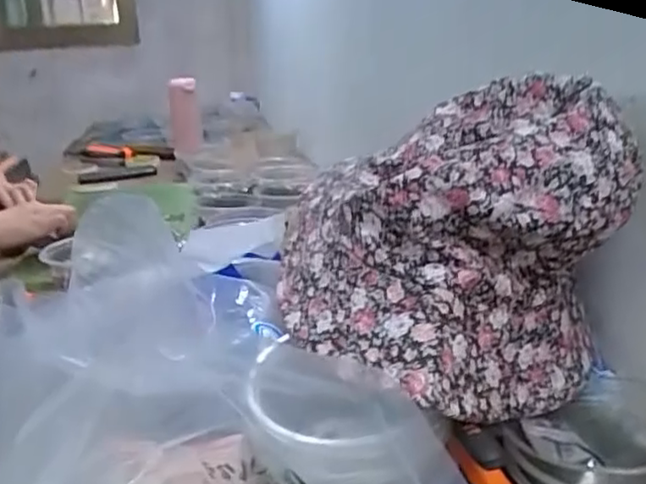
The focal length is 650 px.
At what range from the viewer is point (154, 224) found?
455 millimetres

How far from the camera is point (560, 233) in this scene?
0.345m

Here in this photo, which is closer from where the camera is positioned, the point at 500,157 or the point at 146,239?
the point at 500,157

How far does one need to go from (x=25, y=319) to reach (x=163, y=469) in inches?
4.69

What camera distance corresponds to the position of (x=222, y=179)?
1.113m

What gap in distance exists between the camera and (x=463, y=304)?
0.353 metres

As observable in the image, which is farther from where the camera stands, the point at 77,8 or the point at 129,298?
the point at 77,8

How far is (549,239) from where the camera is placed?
0.350 meters

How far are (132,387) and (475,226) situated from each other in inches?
8.01

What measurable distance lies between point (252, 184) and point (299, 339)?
0.745m

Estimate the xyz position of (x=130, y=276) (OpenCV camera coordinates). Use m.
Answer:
(-0.130, 0.023, 0.436)

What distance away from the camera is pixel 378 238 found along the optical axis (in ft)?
1.225

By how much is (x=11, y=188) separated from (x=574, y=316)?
0.929 metres

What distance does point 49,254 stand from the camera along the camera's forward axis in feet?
2.510

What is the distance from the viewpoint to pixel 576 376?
416mm

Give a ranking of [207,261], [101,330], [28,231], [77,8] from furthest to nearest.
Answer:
[77,8], [28,231], [207,261], [101,330]

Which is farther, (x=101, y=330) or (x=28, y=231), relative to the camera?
(x=28, y=231)

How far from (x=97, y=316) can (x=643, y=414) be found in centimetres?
34.3

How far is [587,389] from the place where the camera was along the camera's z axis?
43.9 centimetres

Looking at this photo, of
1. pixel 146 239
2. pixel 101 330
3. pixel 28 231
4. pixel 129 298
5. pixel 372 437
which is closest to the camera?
pixel 372 437

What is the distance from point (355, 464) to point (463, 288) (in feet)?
0.355

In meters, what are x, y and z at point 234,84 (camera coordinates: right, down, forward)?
(-0.249, -0.443, 1.816)

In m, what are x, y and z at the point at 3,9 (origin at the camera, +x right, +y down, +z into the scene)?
(-1.040, -0.757, 2.100)
